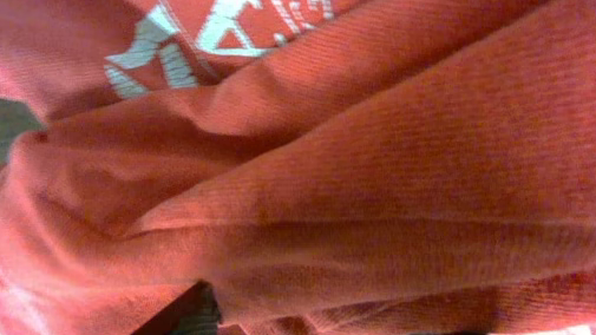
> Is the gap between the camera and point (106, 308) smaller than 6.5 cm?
nope
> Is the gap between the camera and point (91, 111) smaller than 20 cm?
yep
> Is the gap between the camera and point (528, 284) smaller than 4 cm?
nope
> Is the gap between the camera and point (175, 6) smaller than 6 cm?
nope
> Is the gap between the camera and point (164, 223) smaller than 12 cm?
yep
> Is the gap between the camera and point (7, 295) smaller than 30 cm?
yep
